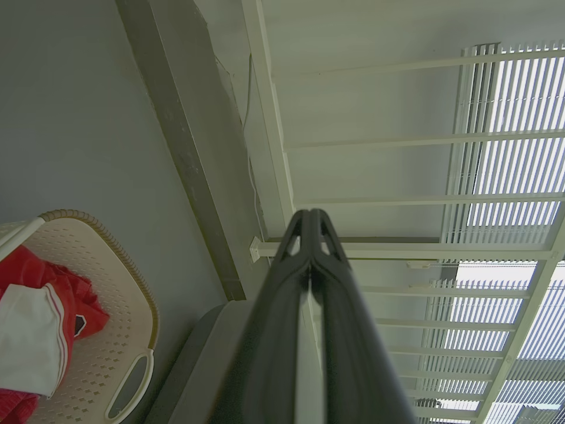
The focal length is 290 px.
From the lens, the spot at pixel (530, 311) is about 98.2 centimeters away.
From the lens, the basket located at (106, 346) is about 48.1 centimeters away.
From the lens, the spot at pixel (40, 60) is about 44.6 centimeters away.
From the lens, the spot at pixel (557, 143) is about 72.6 centimeters away.
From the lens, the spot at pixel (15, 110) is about 41.5 centimeters away.
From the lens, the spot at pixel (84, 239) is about 40.5 centimeters away.
